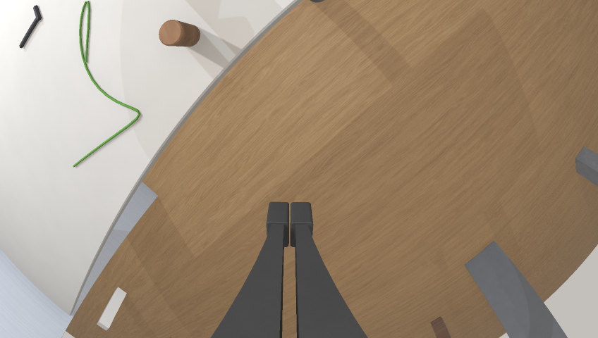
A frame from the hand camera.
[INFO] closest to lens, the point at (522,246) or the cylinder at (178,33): The cylinder at (178,33).
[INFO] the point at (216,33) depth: 21.0 cm.
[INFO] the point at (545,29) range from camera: 78.0 cm.
